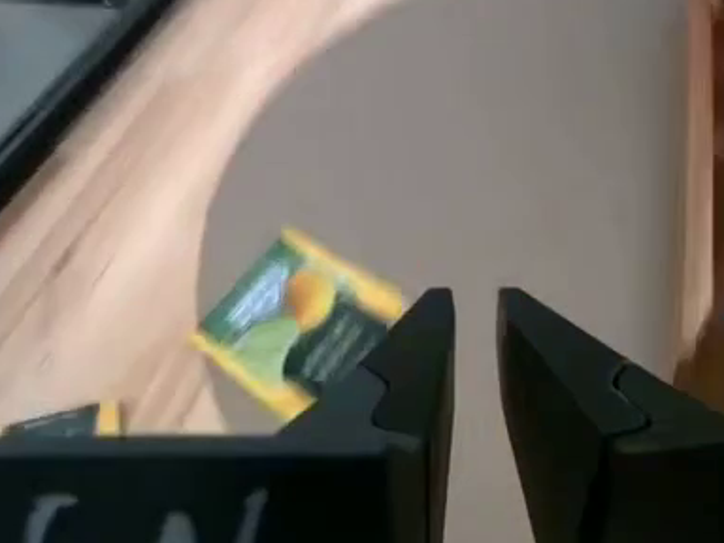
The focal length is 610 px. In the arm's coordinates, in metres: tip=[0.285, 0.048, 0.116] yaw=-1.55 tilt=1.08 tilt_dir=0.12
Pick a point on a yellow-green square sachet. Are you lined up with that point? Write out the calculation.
Yellow-green square sachet: pixel (293, 317)
Spot straight below the gripper: (520, 509)
Error right in the image: about -0.086 m
Error up in the image: about 0.077 m
Image right, in the arm's axes = (cos(yaw), sin(yaw)) = (cos(-1.55), sin(-1.55)) = (0.021, -1.000)
Image up, in the arm's axes = (-sin(yaw), cos(yaw)) = (1.000, 0.021)
Move = error right * image right + error up * image up = -0.086 * (0.021, -1.000) + 0.077 * (1.000, 0.021) = (0.075, 0.088) m
Goal = tip + move = (0.285, 0.048) + (0.075, 0.088) = (0.360, 0.136) m
Length of the move = sqrt(0.075^2 + 0.088^2) = 0.116 m
Lined up (within 0.02 m)? 0.116 >= 0.02, so no
